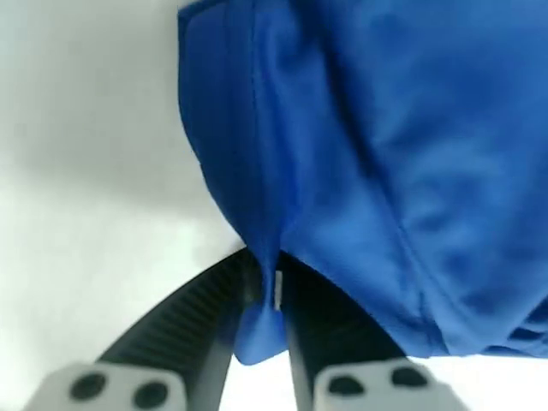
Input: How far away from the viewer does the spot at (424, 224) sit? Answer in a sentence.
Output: Measured from the camera, the spot at (424, 224) is 5.0 in away.
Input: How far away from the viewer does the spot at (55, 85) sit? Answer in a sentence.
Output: Measured from the camera, the spot at (55, 85) is 4.5 in away.
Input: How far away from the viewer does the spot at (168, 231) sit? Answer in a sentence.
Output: Measured from the camera, the spot at (168, 231) is 5.3 in away.
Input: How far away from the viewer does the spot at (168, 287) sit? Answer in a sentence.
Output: Measured from the camera, the spot at (168, 287) is 5.8 in away.
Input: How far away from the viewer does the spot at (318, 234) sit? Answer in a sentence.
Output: Measured from the camera, the spot at (318, 234) is 5.1 in away.
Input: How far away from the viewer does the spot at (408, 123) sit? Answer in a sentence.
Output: Measured from the camera, the spot at (408, 123) is 4.4 in away.
